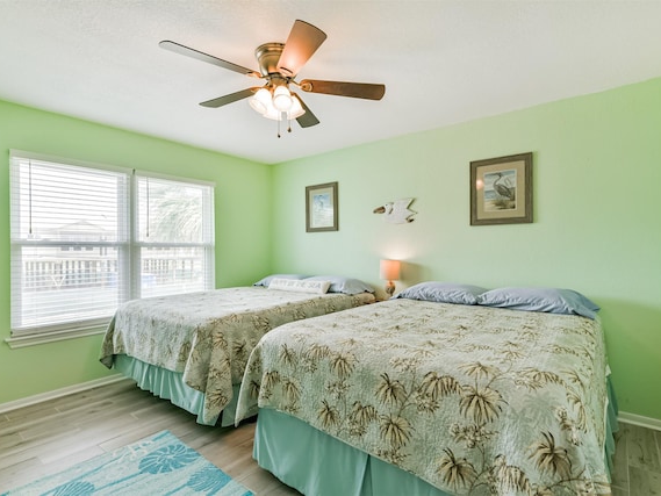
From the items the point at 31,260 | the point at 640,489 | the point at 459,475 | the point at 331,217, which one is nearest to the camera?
the point at 459,475

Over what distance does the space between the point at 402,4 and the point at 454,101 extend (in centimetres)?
126

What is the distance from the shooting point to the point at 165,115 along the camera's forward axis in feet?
9.98

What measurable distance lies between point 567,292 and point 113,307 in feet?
12.8

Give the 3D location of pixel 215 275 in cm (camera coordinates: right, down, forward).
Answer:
(-137, 33, 417)

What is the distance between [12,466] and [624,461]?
3553mm

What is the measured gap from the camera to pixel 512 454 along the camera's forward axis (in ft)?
3.42

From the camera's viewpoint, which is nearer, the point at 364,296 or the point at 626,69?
the point at 626,69

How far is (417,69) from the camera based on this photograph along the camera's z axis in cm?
222

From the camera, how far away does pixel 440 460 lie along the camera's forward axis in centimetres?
120

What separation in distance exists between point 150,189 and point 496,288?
138 inches

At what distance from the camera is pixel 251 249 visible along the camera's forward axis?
4616mm

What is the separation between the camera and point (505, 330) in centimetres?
184

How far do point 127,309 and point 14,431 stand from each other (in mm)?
1026

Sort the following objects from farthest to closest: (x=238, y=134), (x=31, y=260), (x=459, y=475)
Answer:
1. (x=238, y=134)
2. (x=31, y=260)
3. (x=459, y=475)

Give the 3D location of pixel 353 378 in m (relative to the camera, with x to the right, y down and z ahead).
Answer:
(0.10, 0.57, 1.50)

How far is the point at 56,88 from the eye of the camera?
2.56 metres

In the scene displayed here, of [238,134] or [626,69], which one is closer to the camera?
[626,69]

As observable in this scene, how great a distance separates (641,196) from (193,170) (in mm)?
4139

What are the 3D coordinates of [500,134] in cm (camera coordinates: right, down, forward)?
(149, -100, 295)

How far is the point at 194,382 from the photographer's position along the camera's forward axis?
7.38 ft

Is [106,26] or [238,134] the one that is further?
[238,134]

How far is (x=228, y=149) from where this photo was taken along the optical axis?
4.08 meters
